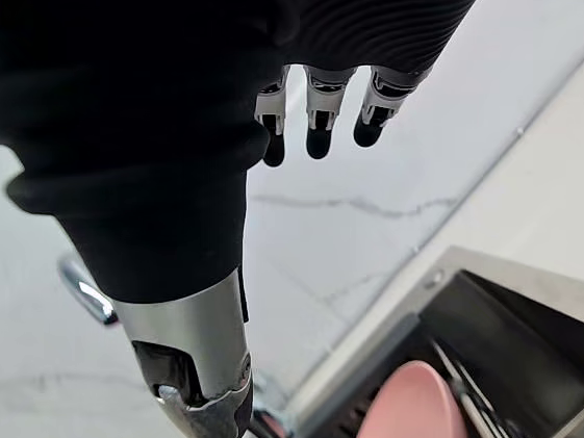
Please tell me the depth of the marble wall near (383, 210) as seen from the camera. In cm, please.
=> roughly 49.6 cm
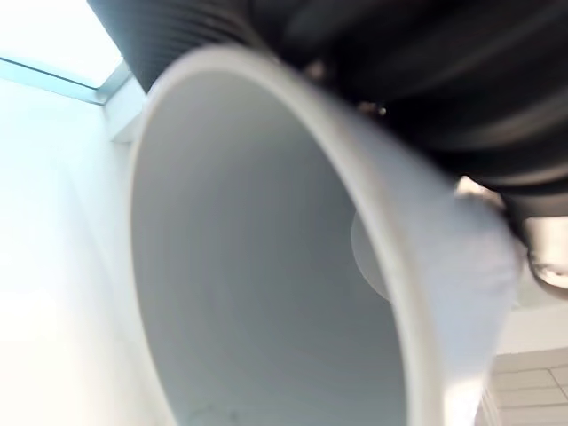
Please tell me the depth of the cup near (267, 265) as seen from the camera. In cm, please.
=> roughly 12.5 cm
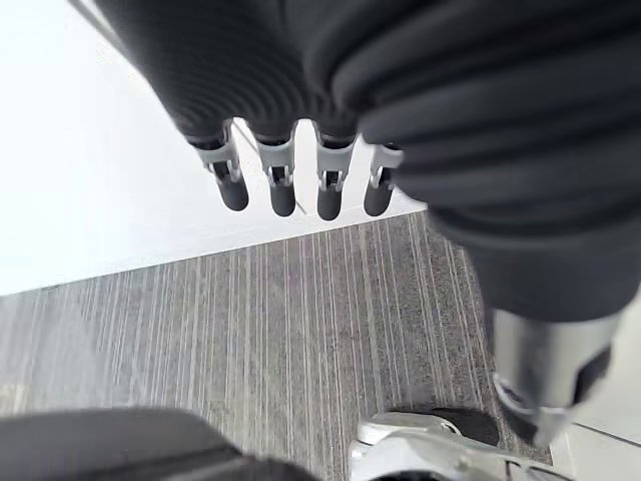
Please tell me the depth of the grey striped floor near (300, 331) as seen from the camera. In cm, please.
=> roughly 68.3 cm
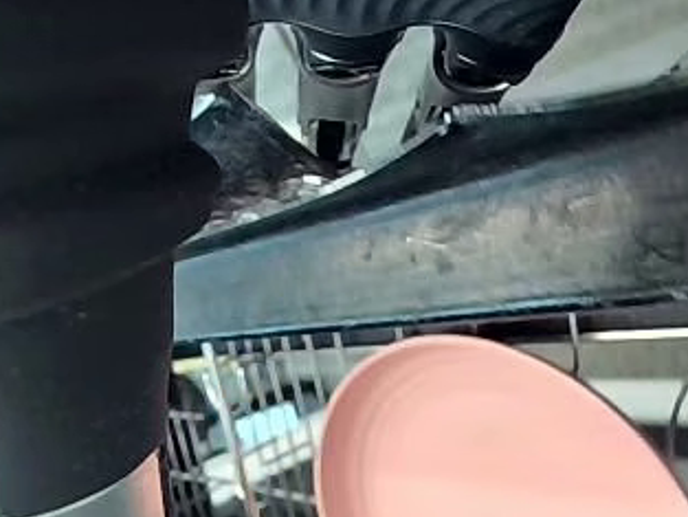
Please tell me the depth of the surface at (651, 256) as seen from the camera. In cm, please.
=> roughly 10.3 cm
